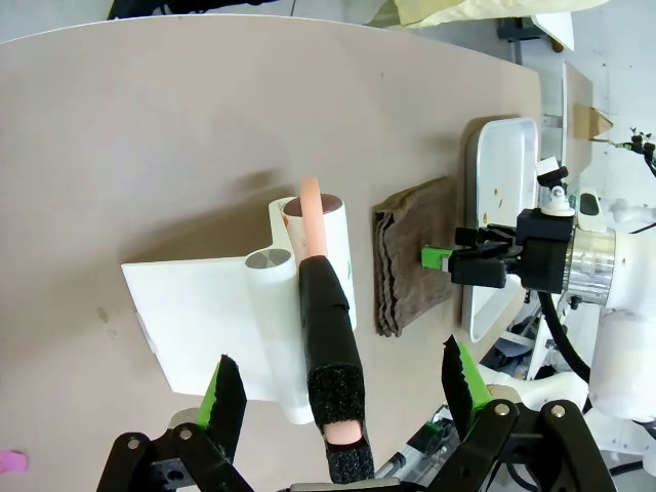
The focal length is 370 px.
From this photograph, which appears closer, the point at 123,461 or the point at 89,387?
the point at 123,461

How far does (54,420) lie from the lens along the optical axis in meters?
0.18

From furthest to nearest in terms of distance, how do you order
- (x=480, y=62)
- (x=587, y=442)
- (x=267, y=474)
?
1. (x=480, y=62)
2. (x=267, y=474)
3. (x=587, y=442)

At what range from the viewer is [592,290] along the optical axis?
0.968 ft

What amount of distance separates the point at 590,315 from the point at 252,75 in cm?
383.2

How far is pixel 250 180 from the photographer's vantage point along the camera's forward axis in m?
0.25

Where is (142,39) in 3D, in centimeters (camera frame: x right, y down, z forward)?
(-11.2, -13.2, 16.8)

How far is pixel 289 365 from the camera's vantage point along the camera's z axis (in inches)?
7.57

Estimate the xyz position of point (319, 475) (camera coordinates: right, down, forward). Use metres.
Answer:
(-0.020, 0.261, 0.411)

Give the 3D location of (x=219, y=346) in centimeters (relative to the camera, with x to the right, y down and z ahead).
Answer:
(-6.9, 4.9, 21.2)

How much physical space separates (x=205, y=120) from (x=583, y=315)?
12.636ft

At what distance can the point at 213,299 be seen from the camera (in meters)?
0.20

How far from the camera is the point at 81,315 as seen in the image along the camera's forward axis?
0.605ft

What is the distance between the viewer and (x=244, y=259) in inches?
7.30

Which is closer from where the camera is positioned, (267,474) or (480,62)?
(267,474)

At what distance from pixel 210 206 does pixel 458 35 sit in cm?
267.9

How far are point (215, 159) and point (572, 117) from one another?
2022mm

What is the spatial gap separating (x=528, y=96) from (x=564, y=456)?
775 millimetres

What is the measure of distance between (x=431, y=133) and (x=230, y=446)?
0.39 meters

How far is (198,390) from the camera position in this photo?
23.4cm

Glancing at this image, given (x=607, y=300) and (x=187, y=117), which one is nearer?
(x=187, y=117)

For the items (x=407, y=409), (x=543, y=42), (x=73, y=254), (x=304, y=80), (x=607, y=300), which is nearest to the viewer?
(x=73, y=254)

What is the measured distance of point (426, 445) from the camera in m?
0.83
